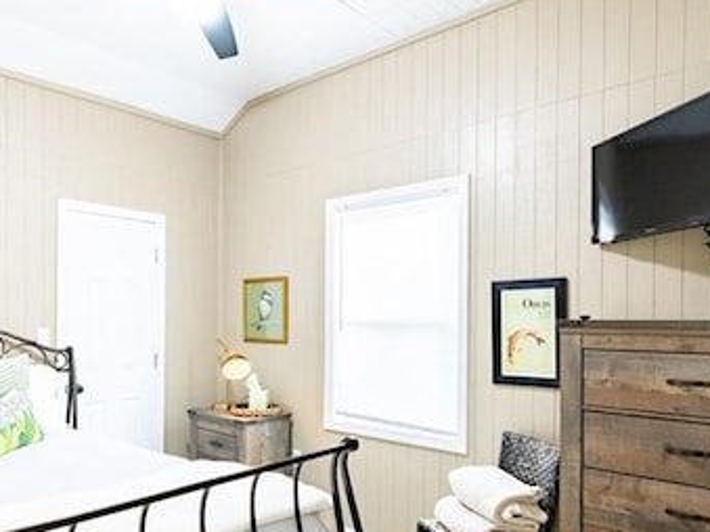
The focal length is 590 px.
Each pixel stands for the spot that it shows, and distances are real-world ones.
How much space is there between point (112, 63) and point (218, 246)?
1384mm

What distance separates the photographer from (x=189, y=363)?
415cm

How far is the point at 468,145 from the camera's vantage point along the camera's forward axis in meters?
3.16

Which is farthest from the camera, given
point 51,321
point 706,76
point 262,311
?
point 262,311

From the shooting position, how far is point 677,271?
8.02 ft

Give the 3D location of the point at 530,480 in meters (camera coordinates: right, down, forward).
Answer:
(0.78, 0.96, 2.56)

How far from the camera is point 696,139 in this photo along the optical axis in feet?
7.14

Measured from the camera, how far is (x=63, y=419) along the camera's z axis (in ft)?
10.9

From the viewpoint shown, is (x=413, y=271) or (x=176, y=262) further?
(x=176, y=262)

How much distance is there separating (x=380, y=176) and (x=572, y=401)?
1793mm

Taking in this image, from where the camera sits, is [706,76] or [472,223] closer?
[706,76]

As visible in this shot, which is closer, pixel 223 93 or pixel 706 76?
pixel 706 76

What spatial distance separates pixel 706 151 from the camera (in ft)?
7.01

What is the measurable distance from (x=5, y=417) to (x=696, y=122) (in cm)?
296

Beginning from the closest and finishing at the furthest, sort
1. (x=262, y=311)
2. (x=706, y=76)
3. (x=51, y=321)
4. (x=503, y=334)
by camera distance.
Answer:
1. (x=706, y=76)
2. (x=503, y=334)
3. (x=51, y=321)
4. (x=262, y=311)

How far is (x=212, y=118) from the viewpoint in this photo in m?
4.34

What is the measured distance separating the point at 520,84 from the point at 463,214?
2.18 ft

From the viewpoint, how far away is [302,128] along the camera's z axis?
13.0ft

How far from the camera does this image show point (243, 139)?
437 cm

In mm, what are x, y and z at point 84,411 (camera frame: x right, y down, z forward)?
(-1696, 918, 3543)

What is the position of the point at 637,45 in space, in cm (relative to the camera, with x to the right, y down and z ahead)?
(119, -92, 265)

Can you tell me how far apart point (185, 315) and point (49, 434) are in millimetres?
1524

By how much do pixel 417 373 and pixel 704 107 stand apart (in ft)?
6.06
